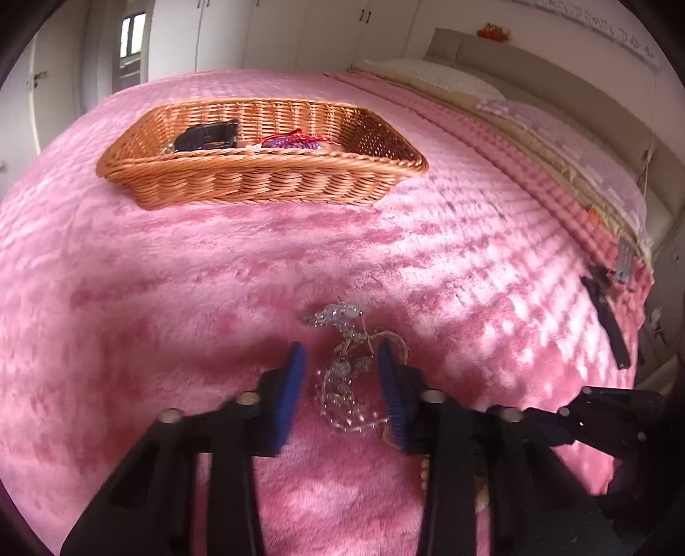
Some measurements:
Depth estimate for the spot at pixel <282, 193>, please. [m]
Roughly 0.216 m.

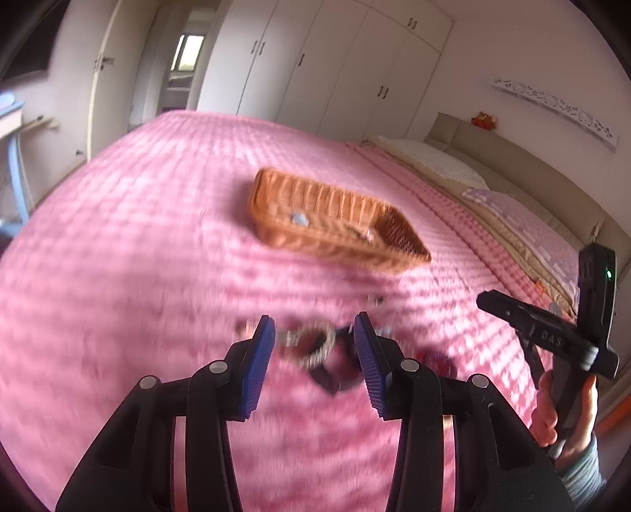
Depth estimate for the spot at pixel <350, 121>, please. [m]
Roughly 2.054 m.

